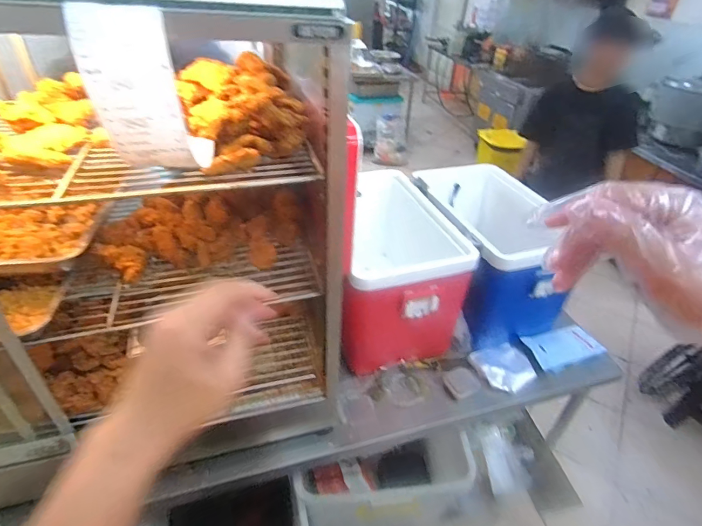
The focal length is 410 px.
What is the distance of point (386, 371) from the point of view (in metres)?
1.038

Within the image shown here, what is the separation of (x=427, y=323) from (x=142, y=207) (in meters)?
0.736

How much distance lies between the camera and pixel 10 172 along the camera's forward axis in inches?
22.76

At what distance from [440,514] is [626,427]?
3.559 ft

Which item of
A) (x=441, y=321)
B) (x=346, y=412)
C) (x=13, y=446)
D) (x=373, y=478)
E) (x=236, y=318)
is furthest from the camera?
(x=373, y=478)

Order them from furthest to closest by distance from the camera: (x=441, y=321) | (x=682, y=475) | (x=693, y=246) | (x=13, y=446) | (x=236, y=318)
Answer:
(x=682, y=475), (x=441, y=321), (x=13, y=446), (x=236, y=318), (x=693, y=246)

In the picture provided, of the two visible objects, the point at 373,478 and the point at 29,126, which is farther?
the point at 373,478

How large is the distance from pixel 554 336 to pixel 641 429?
1.134 metres

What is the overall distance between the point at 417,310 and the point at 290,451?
44.6 centimetres

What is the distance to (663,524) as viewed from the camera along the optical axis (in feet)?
5.059

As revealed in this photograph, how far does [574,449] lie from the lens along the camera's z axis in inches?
68.91

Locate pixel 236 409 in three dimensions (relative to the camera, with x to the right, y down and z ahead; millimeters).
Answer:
(-225, 289, 822)

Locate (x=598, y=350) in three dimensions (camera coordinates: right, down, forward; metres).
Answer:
(0.702, 0.248, 1.124)

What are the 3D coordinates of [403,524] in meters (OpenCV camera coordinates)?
(0.177, 0.871, 1.355)

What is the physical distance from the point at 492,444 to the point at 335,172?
1233mm

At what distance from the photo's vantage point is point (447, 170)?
1303 mm

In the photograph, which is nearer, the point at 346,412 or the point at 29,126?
the point at 29,126

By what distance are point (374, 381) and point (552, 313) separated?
0.516m

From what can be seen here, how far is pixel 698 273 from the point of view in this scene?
241 mm

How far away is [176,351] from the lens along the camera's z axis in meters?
0.313

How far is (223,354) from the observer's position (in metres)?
0.326

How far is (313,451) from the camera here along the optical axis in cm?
96.2

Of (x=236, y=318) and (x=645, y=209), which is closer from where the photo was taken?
(x=645, y=209)
